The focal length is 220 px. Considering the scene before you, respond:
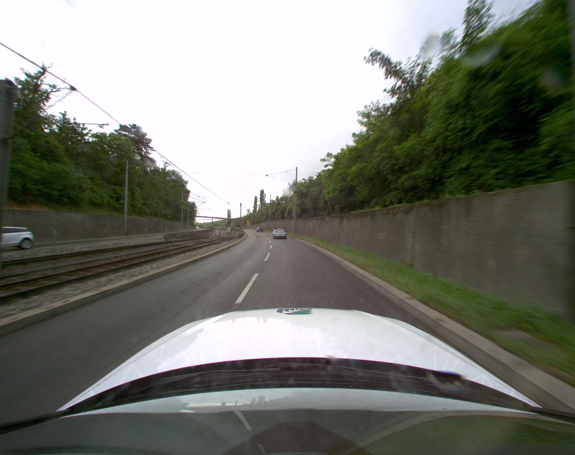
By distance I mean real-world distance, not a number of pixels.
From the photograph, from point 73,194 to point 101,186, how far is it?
9747 mm

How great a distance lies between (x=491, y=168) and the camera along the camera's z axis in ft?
19.5

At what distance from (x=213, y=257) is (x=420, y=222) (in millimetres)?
9769

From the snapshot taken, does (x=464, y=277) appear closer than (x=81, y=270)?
Yes

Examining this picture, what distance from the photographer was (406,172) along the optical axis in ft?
31.4

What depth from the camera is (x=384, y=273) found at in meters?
5.79

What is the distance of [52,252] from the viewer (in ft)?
41.3

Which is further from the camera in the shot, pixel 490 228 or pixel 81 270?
pixel 81 270

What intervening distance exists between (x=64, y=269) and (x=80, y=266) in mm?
564

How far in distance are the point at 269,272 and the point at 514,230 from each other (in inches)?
243

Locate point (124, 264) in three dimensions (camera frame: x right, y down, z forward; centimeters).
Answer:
(-789, 178, 1014)

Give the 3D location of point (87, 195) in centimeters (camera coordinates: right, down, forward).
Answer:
(-2714, -398, 2863)

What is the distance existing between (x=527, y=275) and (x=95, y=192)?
41.7 meters

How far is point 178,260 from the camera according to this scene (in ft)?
31.6

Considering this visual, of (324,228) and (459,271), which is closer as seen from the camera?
(459,271)

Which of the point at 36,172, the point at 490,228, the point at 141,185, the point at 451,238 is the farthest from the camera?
the point at 141,185

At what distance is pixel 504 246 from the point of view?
368 cm

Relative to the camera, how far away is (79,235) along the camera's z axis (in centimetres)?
2437

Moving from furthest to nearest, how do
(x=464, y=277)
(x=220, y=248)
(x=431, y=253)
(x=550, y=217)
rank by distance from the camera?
(x=220, y=248)
(x=431, y=253)
(x=464, y=277)
(x=550, y=217)

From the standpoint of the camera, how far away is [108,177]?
40.8 meters

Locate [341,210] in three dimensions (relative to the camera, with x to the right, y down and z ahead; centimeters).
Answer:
(481, -150, 2071)

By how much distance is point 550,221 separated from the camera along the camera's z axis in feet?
10.1

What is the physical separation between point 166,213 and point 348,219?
53162 millimetres
